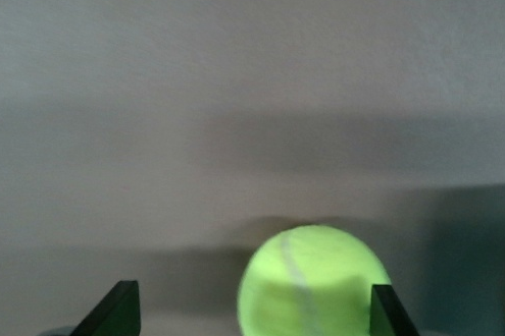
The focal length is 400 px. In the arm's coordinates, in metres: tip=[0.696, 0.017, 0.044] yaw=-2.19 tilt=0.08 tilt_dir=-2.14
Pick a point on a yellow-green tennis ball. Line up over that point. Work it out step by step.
Yellow-green tennis ball: pixel (305, 289)
Spot straight below the gripper: (257, 280)
Offset right in the picture ≈ 0.019 m
Offset up in the picture ≈ -0.001 m
Picture right, in the arm's axes = (cos(yaw), sin(yaw)) = (cos(-2.19), sin(-2.19)) = (-0.580, -0.814)
Picture up, in the arm's axes = (-sin(yaw), cos(yaw)) = (0.814, -0.580)
Move = offset right * picture right + offset up * picture up = 0.019 * (-0.580, -0.814) + (-0.001) * (0.814, -0.580) = (-0.012, -0.015) m
New position = tip + move = (0.696, 0.017) + (-0.012, -0.015) = (0.684, 0.002) m
Length of the move = sqrt((-0.012)^2 + (-0.015)^2) = 0.019 m
Already lined up (within 0.02 m)? 0.019 < 0.02, so yes
